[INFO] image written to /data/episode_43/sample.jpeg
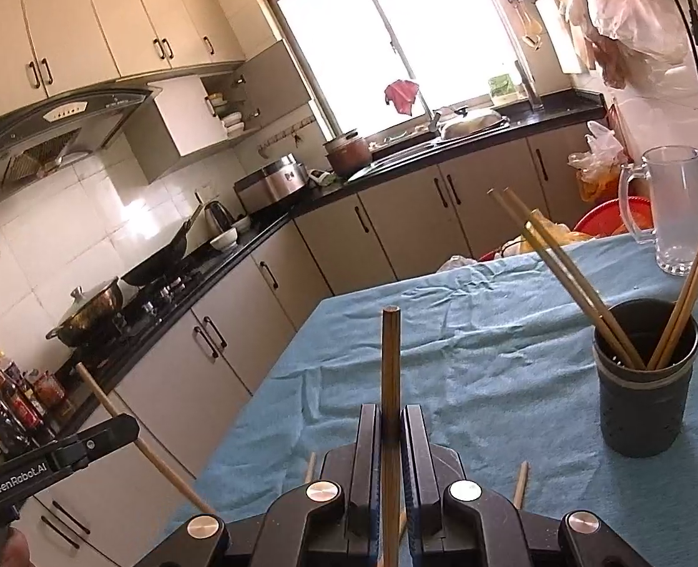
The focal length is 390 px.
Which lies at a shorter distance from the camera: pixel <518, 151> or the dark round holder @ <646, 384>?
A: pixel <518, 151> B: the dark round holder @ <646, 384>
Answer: B: the dark round holder @ <646, 384>
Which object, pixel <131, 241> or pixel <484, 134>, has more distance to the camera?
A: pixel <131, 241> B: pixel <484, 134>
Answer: A: pixel <131, 241>
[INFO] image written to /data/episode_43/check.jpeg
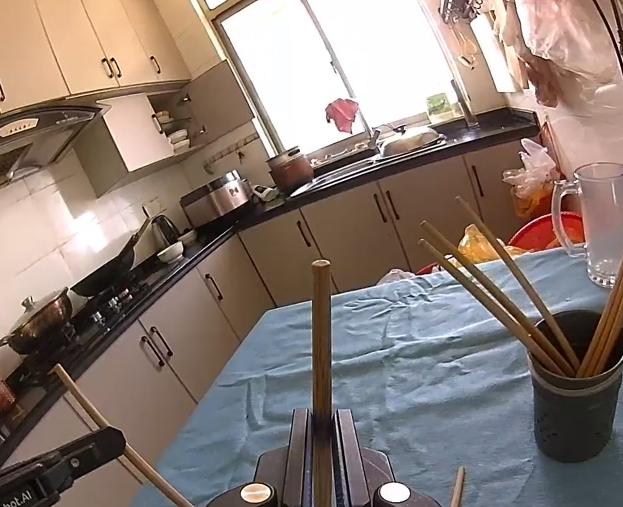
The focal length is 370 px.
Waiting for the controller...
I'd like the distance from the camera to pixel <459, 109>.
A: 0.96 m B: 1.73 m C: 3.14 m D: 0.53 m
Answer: B: 1.73 m
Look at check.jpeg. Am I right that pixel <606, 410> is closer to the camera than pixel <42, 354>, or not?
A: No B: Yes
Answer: B: Yes
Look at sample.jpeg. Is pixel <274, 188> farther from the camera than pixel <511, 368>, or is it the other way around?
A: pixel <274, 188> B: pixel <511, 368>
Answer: A: pixel <274, 188>
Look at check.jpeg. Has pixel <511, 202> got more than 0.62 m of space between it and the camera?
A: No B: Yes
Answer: B: Yes
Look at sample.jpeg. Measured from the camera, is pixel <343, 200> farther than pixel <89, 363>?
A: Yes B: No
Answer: A: Yes
